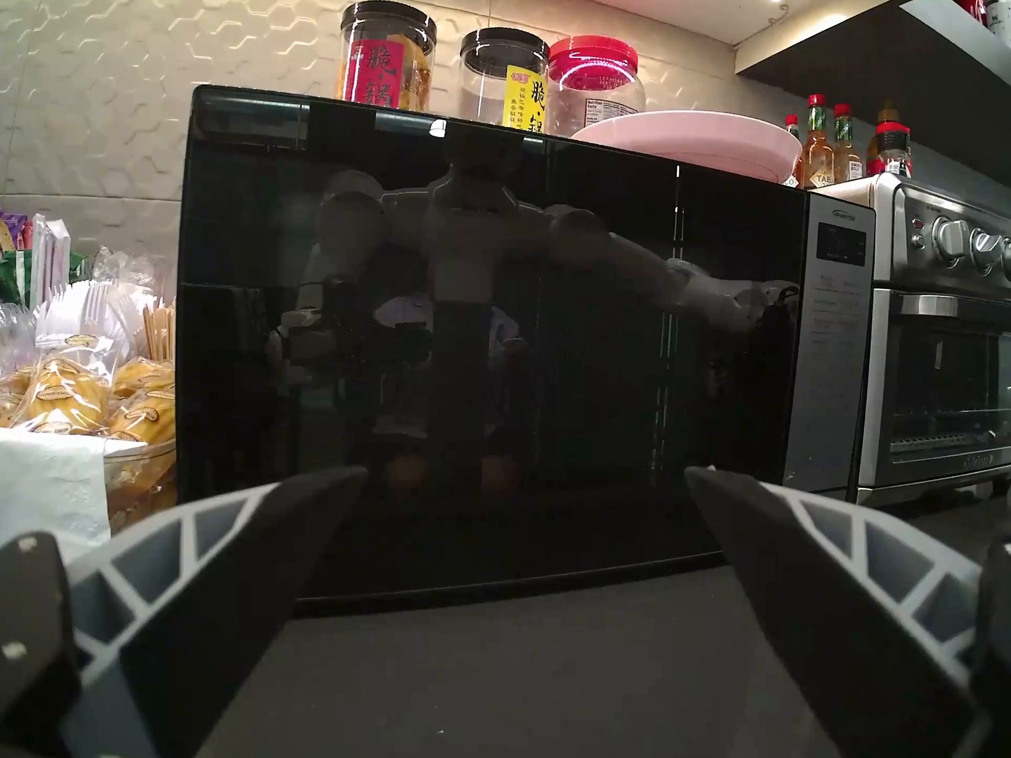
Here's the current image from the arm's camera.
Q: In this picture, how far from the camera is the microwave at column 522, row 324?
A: 31.6 cm.
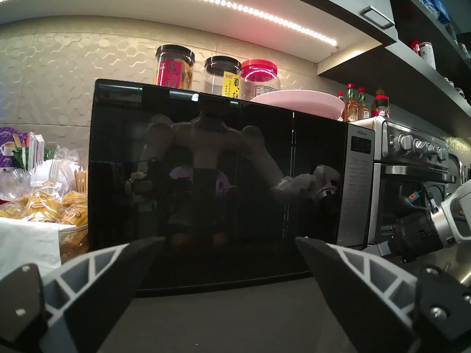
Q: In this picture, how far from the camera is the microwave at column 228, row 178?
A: 31.6 cm.
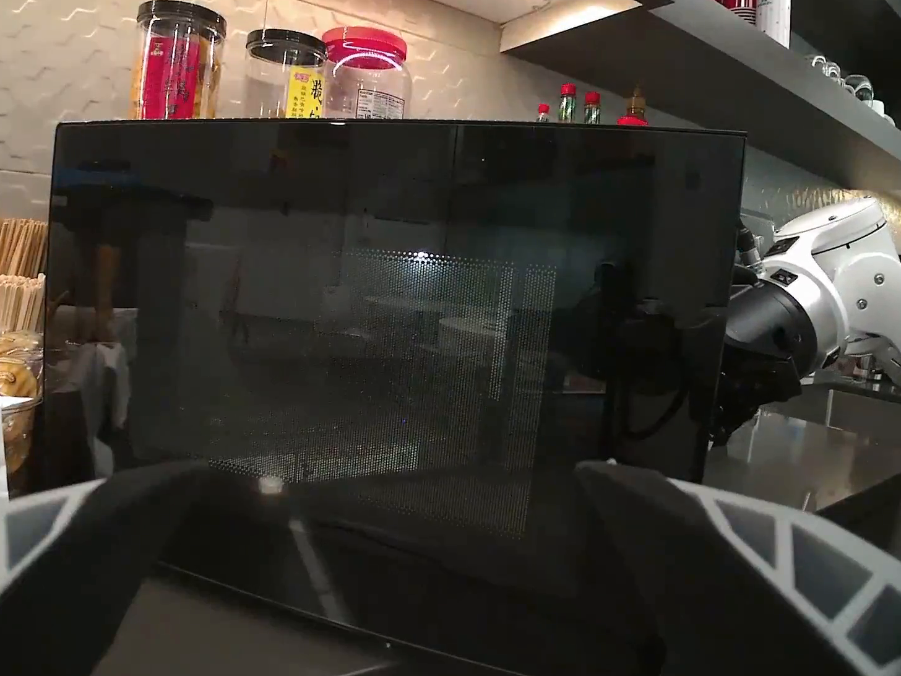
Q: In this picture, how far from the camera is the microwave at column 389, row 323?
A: 34.2 cm.
